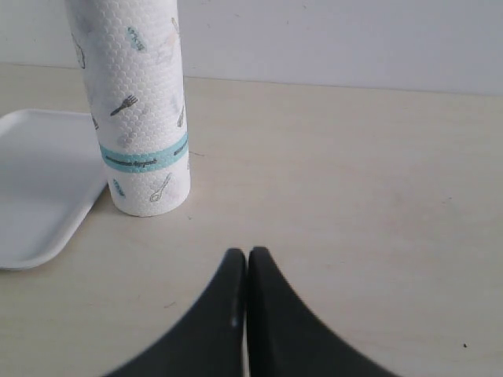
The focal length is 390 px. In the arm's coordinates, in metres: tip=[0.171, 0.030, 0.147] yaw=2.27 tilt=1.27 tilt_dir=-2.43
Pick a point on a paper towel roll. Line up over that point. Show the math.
Paper towel roll: pixel (126, 39)
Going straight down, the gripper lands: below the picture
Gap right in the picture ≈ -0.089 m
Gap up in the picture ≈ 0.204 m
Picture right, in the arm's axes = (cos(yaw), sin(yaw)) = (cos(2.27), sin(2.27)) = (-0.644, 0.765)
Picture up, in the arm's axes = (-sin(yaw), cos(yaw)) = (-0.765, -0.644)
Move = gap right × picture right + gap up × picture up = -0.089 × (-0.644, 0.765) + 0.204 × (-0.765, -0.644) = (-0.099, -0.199) m
New position = tip + move = (0.171, 0.030) + (-0.099, -0.199) = (0.072, -0.169) m
Length of the move = √((-0.099)² + (-0.199)²) = 0.222 m
Lined up to begin with (within 0.02 m)? 0.222 ≥ 0.02, so no
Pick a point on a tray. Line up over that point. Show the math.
Tray: pixel (53, 180)
Going straight down, the gripper lands: below the picture
Gap right in the picture ≈ -0.216 m
Gap up in the picture ≈ 0.260 m
Picture right, in the arm's axes = (cos(yaw), sin(yaw)) = (cos(2.27), sin(2.27)) = (-0.644, 0.765)
Picture up, in the arm's axes = (-sin(yaw), cos(yaw)) = (-0.765, -0.644)
Move = gap right × picture right + gap up × picture up = -0.216 × (-0.644, 0.765) + 0.260 × (-0.765, -0.644) = (-0.060, -0.333) m
New position = tip + move = (0.171, 0.030) + (-0.060, -0.333) = (0.111, -0.303) m
Length of the move = √((-0.060)² + (-0.333)²) = 0.338 m
Lined up to begin with (within 0.02 m)? 0.338 ≥ 0.02, so no
